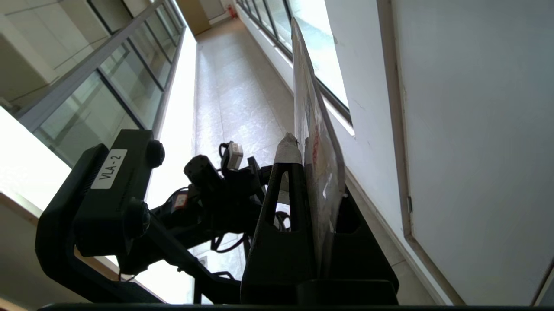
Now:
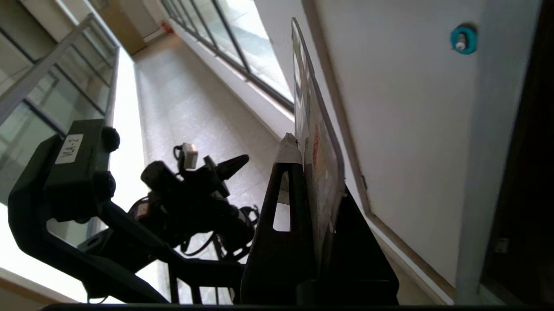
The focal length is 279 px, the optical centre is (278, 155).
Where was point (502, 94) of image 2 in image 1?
out of view
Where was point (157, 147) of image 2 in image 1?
[205, 127]
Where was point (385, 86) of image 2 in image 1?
[457, 109]
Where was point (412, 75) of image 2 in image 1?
[495, 103]
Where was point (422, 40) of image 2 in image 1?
[518, 66]
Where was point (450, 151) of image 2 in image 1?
[525, 196]
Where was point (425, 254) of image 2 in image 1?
[466, 295]
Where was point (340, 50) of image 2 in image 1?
[411, 61]
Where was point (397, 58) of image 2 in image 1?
[480, 81]
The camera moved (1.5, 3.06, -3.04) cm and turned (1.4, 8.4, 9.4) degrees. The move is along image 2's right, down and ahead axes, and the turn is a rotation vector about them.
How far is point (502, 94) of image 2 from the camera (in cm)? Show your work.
In image 1: out of view, so can't triangulate
Depth ~ 20.6 cm
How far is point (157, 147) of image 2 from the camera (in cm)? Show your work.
In image 1: (205, 127)
Lens distortion: small
Without the rotation = (205, 127) rotated by (-1.4, -8.4, -9.4) degrees = (156, 149)
Shift in y = 149 - 147 = 2 px, too small to triangulate
Depth ~ 325.2 cm
